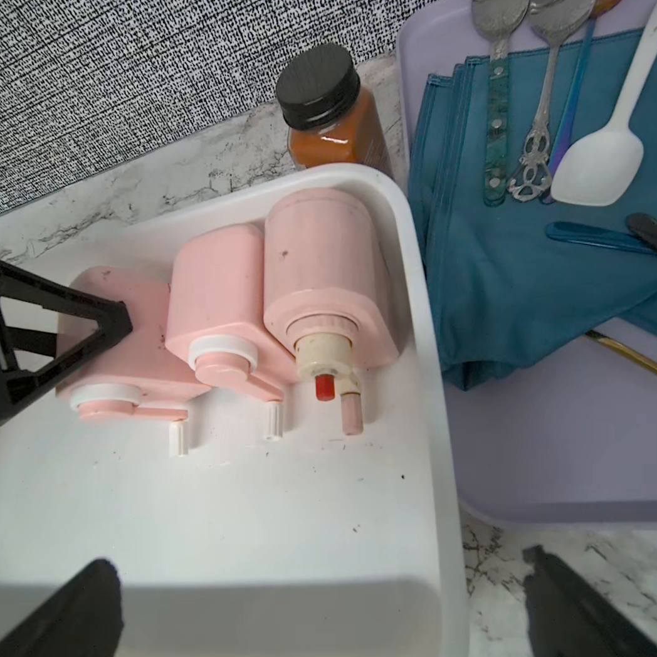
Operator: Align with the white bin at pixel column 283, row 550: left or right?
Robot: left
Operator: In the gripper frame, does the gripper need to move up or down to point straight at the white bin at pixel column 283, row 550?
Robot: down
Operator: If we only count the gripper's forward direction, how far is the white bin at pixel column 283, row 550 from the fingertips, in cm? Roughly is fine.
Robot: 10 centimeters
